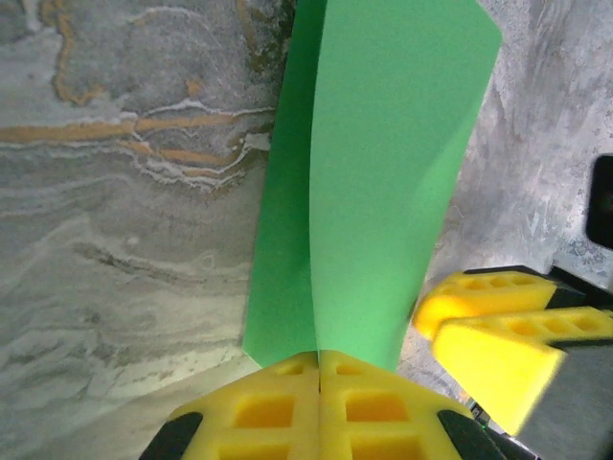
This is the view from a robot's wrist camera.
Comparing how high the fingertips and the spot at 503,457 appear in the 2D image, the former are higher.
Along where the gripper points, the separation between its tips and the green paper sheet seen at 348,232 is 3.1 cm.
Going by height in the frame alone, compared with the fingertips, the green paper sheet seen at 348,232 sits higher.
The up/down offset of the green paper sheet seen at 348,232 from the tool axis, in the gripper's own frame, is 2.3 cm up.
